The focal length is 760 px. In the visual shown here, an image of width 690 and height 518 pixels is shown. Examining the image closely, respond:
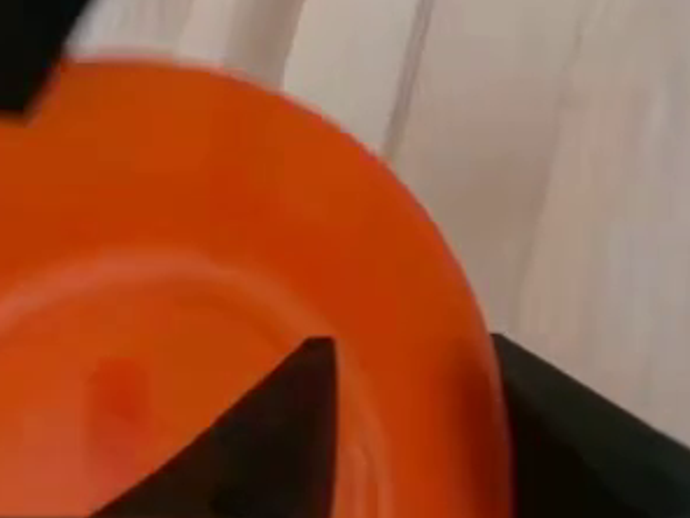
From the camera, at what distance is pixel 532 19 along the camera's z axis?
23.2cm

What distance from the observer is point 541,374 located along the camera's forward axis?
0.092 metres

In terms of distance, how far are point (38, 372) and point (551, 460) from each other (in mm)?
97

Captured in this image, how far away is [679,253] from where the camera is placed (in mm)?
205

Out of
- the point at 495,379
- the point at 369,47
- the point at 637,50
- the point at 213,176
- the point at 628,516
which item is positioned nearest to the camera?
the point at 628,516

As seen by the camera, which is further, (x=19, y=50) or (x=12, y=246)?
(x=12, y=246)

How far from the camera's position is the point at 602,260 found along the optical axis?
8.28 inches

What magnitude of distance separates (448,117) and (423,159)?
1.5cm

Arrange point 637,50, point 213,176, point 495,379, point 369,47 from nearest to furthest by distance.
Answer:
point 495,379 → point 213,176 → point 637,50 → point 369,47

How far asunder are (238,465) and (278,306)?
0.062 metres

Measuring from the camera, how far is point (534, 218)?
21.9 cm

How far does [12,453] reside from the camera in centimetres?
13.3

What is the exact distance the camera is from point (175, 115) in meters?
0.120

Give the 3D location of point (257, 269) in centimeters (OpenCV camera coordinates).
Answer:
(-1.5, 0.2, 12.9)

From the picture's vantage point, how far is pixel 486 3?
23.8cm

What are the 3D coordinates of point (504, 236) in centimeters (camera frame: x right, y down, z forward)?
(4.6, -0.7, 22.0)

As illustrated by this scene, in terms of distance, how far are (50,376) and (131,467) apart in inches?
0.89

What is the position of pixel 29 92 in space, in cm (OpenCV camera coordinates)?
(-4.8, -2.5, 11.2)

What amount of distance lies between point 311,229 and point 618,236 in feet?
0.399

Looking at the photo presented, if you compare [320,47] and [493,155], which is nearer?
[493,155]

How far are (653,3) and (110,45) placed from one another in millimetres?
190

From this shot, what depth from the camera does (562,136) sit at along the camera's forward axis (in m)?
0.221
